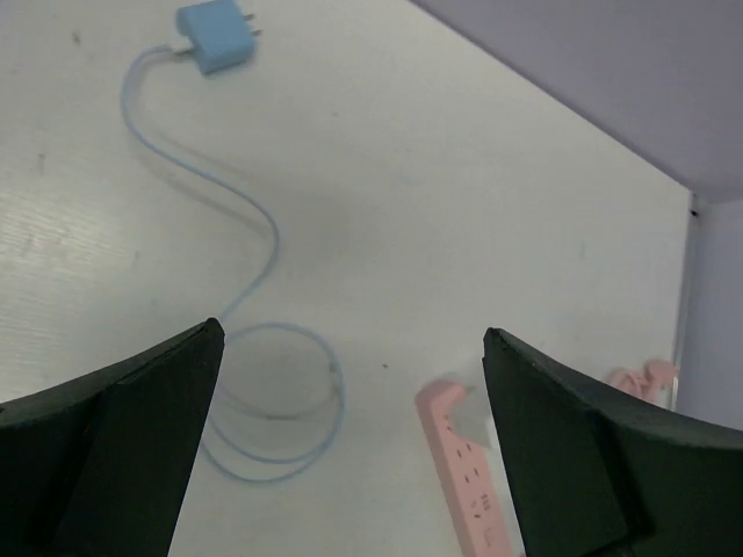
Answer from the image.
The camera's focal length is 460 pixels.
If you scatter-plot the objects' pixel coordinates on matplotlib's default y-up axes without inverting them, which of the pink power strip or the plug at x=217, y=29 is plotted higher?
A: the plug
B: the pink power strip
B: the pink power strip
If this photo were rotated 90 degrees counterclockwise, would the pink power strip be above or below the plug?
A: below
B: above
B: above
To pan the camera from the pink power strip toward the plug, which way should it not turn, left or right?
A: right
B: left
A: right
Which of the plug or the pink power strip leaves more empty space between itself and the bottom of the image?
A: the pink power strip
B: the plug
B: the plug
